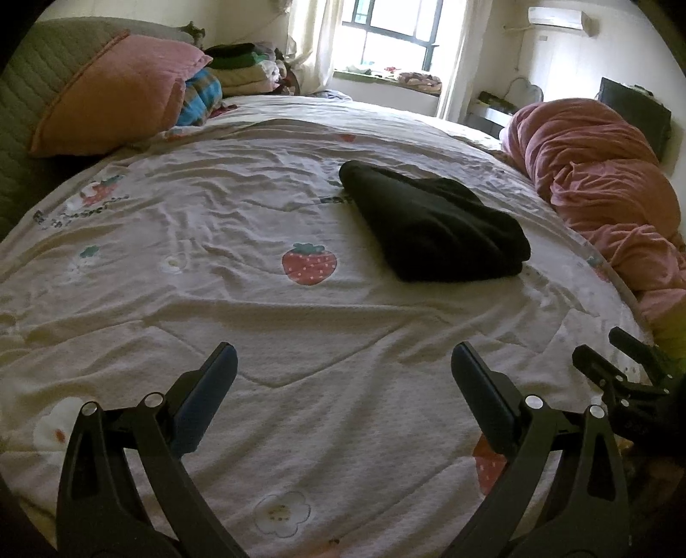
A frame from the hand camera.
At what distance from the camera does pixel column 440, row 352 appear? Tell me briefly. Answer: About 19.8 cm.
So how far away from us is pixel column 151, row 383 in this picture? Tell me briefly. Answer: Its depth is about 13.6 cm.
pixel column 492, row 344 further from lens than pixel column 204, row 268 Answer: No
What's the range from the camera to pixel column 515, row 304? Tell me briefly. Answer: Its depth is about 25.4 cm.
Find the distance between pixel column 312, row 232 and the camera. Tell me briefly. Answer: Maybe 31.5 cm.
